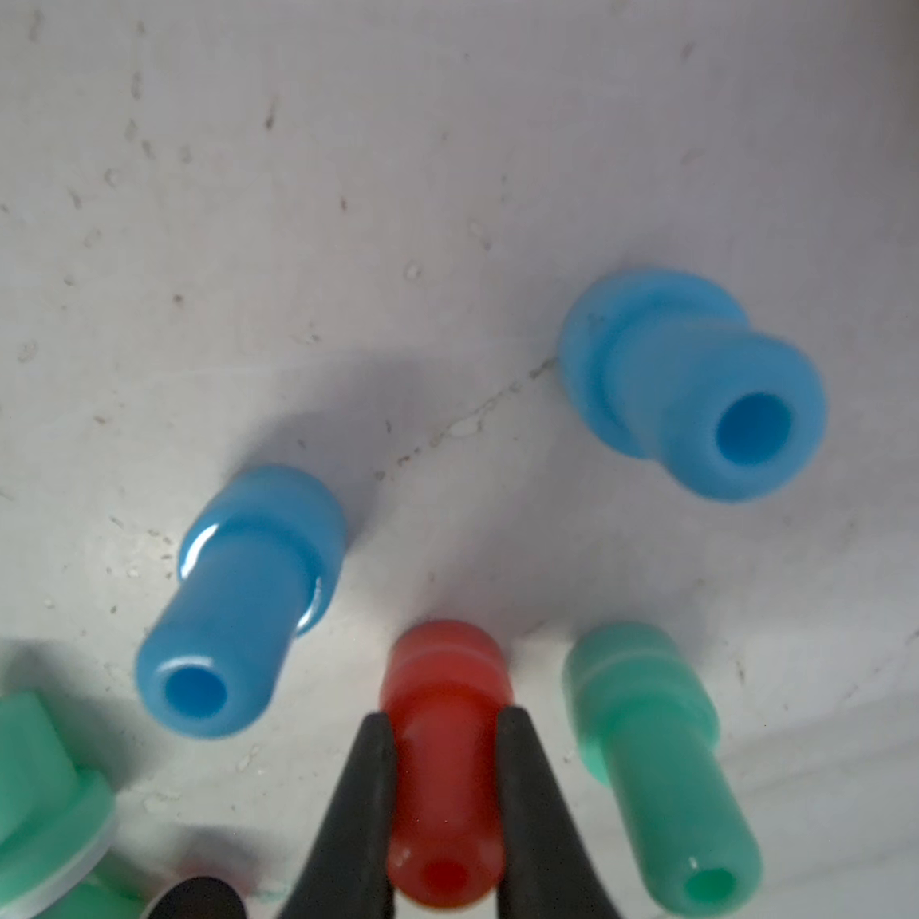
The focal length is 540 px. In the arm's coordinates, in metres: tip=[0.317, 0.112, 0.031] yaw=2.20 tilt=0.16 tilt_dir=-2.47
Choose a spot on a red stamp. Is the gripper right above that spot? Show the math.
Red stamp: at (443, 672)
Going straight down, the gripper lands at: (444, 740)
Gap right in the image ≈ 0.000 m
Gap up in the image ≈ 0.009 m
Image right, in the arm's axes = (cos(yaw), sin(yaw)) = (cos(2.20), sin(2.20)) = (-0.589, 0.808)
Image up, in the arm's axes = (-sin(yaw), cos(yaw)) = (-0.808, -0.589)
Move = gap right × image right + gap up × image up = 0.000 × (-0.589, 0.808) + 0.009 × (-0.808, -0.589) = (-0.007, -0.005) m
Target = tip + move = (0.317, 0.112) + (-0.007, -0.005) = (0.310, 0.107) m
Length of the move = √((-0.007)² + (-0.005)²) = 0.009 m
Lined up (within 0.02 m)? 0.009 < 0.02, so yes
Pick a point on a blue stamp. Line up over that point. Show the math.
Blue stamp: at (248, 597)
Going straight down, the gripper lands at: (444, 740)
Gap right in the image ≈ -0.027 m
Gap up in the image ≈ 0.034 m
Image right, in the arm's axes = (cos(yaw), sin(yaw)) = (cos(2.20), sin(2.20)) = (-0.589, 0.808)
Image up, in the arm's axes = (-sin(yaw), cos(yaw)) = (-0.808, -0.589)
Move = gap right × image right + gap up × image up = -0.027 × (-0.589, 0.808) + 0.034 × (-0.808, -0.589) = (-0.012, -0.042) m
Target = tip + move = (0.317, 0.112) + (-0.012, -0.042) = (0.305, 0.070) m
Length of the move = √((-0.012)² + (-0.042)²) = 0.044 m
Lined up before the move (within 0.02 m)? 0.044 ≥ 0.02, so no
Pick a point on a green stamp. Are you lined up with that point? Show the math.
Green stamp: at (652, 755)
Going straight down, the gripper lands at: (444, 740)
Gap right in the image ≈ 0.035 m
Gap up in the image ≈ 0.003 m
Image right, in the arm's axes = (cos(yaw), sin(yaw)) = (cos(2.20), sin(2.20)) = (-0.589, 0.808)
Image up, in the arm's axes = (-sin(yaw), cos(yaw)) = (-0.808, -0.589)
Move = gap right × image right + gap up × image up = 0.035 × (-0.589, 0.808) + 0.003 × (-0.808, -0.589) = (-0.023, 0.027) m
Target = tip + move = (0.317, 0.112) + (-0.023, 0.027) = (0.294, 0.139) m
Length of the move = √((-0.023)² + 0.027²) = 0.035 m
Lined up (within 0.02 m)? 0.035 ≥ 0.02, so no
